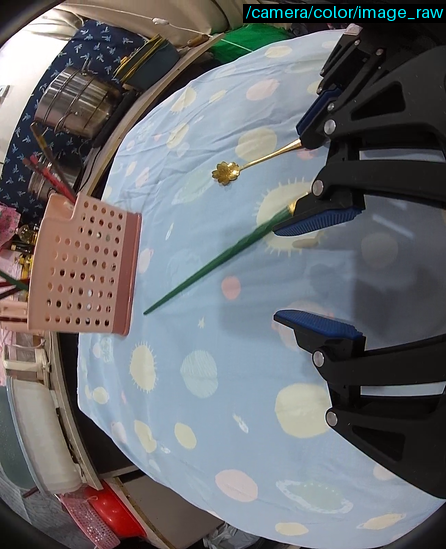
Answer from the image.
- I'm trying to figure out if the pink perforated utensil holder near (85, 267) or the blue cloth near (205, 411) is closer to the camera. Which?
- the blue cloth
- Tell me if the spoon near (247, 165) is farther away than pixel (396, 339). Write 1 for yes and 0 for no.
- 1
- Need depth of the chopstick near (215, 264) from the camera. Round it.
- roughly 19 centimetres
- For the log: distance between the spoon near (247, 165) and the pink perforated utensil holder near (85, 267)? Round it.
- roughly 22 centimetres
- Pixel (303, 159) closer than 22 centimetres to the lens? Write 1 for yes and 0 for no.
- 1
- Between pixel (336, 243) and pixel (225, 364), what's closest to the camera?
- pixel (336, 243)
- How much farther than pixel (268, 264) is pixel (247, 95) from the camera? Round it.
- roughly 5 centimetres
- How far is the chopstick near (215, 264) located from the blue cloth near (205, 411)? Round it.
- roughly 14 centimetres
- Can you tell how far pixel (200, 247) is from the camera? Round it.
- roughly 20 centimetres
